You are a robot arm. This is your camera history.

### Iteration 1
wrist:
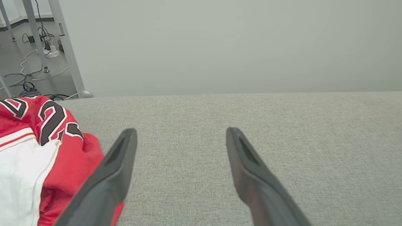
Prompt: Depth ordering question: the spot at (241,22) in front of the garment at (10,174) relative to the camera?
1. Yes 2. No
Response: 2. No


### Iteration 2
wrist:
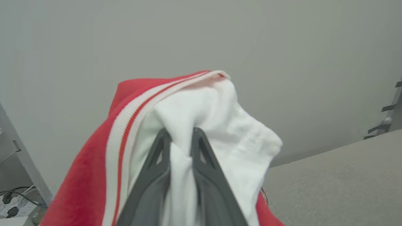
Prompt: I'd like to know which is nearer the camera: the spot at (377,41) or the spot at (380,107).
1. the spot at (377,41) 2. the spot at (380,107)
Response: 1. the spot at (377,41)

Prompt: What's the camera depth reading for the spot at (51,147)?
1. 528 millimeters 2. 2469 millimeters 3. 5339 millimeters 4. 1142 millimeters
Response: 1. 528 millimeters

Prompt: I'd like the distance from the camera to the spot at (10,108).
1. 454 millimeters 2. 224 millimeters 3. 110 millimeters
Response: 1. 454 millimeters


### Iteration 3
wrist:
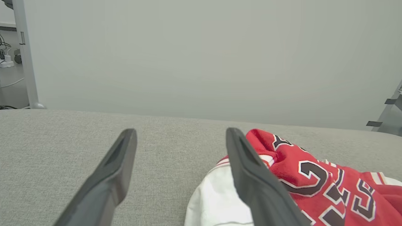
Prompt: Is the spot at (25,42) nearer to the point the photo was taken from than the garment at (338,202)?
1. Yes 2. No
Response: 2. No

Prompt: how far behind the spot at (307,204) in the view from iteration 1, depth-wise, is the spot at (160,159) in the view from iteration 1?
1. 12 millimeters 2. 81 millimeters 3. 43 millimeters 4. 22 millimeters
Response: 3. 43 millimeters


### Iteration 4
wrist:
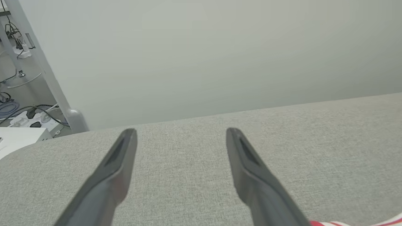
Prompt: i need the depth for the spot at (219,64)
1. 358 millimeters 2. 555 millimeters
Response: 2. 555 millimeters

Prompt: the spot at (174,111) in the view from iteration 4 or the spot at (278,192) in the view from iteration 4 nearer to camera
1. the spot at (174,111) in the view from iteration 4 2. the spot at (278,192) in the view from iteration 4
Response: 2. the spot at (278,192) in the view from iteration 4

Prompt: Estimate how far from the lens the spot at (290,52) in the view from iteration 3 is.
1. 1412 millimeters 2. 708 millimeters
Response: 2. 708 millimeters

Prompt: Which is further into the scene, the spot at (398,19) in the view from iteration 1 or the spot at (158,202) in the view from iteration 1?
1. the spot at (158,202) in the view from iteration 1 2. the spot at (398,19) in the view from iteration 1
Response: 2. the spot at (398,19) in the view from iteration 1

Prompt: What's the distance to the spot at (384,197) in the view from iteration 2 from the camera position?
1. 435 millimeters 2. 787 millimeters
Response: 1. 435 millimeters

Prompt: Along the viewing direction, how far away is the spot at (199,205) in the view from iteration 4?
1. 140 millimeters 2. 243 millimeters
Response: 2. 243 millimeters

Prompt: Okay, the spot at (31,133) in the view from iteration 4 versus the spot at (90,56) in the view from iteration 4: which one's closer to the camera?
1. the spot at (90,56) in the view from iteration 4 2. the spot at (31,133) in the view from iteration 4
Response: 1. the spot at (90,56) in the view from iteration 4

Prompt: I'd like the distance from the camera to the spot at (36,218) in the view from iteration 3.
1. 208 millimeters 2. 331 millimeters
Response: 1. 208 millimeters

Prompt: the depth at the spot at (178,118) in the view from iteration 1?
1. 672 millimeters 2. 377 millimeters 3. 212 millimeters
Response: 2. 377 millimeters

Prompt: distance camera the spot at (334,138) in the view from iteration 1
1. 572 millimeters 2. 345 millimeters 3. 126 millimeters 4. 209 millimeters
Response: 2. 345 millimeters

